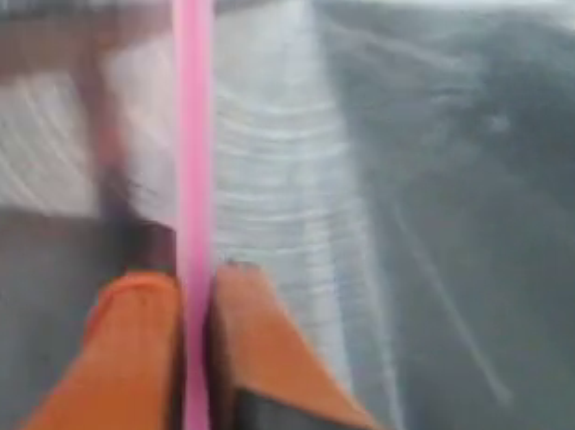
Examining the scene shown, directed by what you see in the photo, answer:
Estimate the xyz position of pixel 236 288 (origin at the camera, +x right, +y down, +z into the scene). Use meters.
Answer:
(-0.006, 0.008, 0.108)

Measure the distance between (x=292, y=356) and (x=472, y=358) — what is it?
2.99 inches

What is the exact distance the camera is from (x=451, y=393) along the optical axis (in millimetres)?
164

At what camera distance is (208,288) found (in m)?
0.110

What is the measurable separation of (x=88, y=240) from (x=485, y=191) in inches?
2.52

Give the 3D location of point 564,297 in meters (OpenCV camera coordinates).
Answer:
(0.046, 0.013, 0.163)

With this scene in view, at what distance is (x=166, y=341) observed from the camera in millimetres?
94

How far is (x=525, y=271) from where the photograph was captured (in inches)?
6.27

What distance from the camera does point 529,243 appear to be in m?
0.157

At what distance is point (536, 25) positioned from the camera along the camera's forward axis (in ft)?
0.470

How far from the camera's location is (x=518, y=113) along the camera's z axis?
0.486 feet

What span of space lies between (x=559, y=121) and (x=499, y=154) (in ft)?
0.036

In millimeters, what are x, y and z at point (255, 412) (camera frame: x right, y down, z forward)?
(-3, 17, 83)

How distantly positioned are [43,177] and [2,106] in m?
0.012

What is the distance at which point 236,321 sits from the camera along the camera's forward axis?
0.326 feet

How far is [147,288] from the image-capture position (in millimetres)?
107
